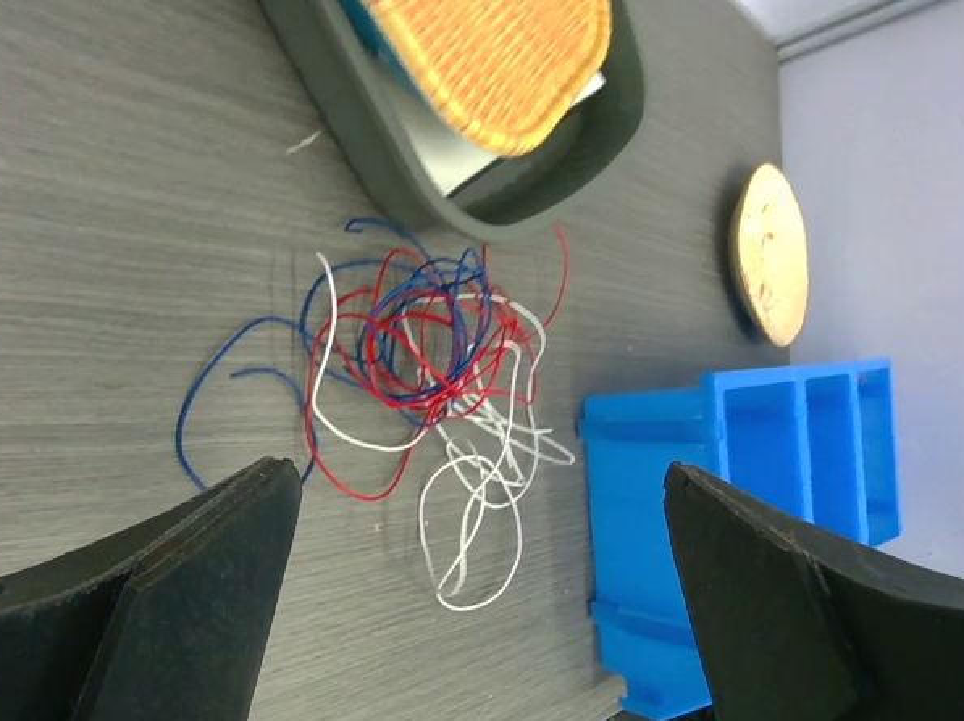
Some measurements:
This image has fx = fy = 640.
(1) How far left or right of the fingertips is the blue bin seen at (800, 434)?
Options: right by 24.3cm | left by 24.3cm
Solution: right by 24.3cm
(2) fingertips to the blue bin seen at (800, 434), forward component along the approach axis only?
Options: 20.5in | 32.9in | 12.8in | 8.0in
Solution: 8.0in
